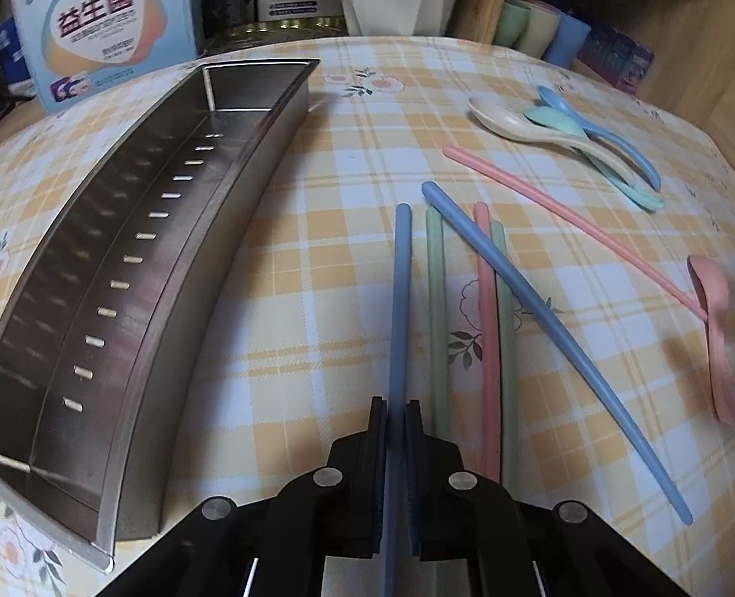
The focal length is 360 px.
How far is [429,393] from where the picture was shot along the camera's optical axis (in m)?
0.135

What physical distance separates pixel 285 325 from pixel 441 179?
0.420 feet

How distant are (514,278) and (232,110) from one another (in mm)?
238

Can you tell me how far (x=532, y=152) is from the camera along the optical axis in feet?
0.775

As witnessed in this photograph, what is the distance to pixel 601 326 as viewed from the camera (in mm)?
157

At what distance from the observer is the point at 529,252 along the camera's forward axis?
0.179 meters

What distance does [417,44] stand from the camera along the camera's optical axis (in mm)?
331

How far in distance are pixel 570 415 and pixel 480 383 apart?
4.5 cm

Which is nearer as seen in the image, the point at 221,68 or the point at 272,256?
the point at 272,256

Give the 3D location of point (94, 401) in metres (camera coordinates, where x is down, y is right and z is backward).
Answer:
(0.043, -0.121, -0.120)

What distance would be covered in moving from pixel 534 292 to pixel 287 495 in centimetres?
14.2

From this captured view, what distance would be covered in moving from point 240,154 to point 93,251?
0.318 ft

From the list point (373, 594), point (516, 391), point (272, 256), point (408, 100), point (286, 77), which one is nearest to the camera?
point (373, 594)

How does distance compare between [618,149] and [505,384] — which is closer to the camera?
[505,384]

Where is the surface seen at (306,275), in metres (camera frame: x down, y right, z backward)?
(-0.010, -0.027, -0.161)

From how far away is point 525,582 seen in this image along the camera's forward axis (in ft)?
0.144

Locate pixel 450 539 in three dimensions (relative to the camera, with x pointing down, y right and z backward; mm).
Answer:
(51, 17, -62)

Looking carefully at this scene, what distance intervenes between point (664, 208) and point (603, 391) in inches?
8.50

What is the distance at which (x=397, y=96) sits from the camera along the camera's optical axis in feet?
0.868

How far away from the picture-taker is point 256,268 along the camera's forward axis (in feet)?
0.530

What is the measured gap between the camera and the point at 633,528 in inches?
3.98

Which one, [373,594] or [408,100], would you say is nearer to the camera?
[373,594]

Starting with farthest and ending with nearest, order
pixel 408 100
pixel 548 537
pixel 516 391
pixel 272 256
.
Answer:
pixel 408 100 → pixel 272 256 → pixel 516 391 → pixel 548 537
